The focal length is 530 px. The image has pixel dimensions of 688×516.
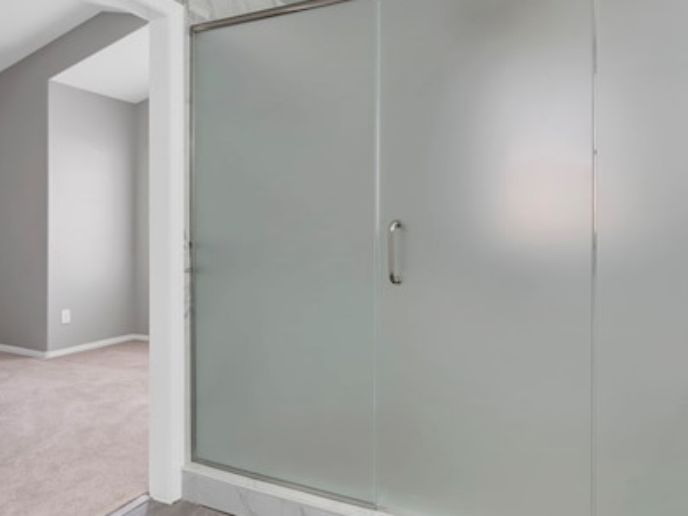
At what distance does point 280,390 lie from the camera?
2154 mm

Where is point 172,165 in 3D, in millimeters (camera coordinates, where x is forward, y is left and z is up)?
(2244, 708, 385)

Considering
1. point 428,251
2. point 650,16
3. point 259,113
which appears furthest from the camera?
point 259,113

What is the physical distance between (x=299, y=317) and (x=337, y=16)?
1.15 m

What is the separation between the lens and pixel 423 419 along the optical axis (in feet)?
6.10

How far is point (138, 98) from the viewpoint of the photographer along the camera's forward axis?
5621 mm

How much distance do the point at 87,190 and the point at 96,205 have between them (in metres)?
0.18

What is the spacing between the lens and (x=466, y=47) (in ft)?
5.65

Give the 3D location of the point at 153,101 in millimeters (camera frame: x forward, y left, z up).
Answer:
(2280, 801, 664)

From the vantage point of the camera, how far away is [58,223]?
16.4ft

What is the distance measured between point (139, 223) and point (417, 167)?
4625mm

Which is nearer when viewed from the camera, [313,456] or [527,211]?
[527,211]

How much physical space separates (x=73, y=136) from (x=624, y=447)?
5.19m

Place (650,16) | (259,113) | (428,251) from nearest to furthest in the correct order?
(650,16)
(428,251)
(259,113)

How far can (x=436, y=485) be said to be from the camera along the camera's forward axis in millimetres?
1839

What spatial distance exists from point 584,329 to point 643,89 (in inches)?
28.3

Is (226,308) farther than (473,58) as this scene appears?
Yes

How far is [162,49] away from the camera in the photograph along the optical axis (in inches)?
88.1

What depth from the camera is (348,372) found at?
2004 millimetres

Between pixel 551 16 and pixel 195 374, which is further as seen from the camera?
pixel 195 374

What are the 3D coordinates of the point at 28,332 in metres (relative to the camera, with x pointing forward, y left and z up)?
(5.04, 2.89, -0.68)

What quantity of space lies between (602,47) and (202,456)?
86.2 inches

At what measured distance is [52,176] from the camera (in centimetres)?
493
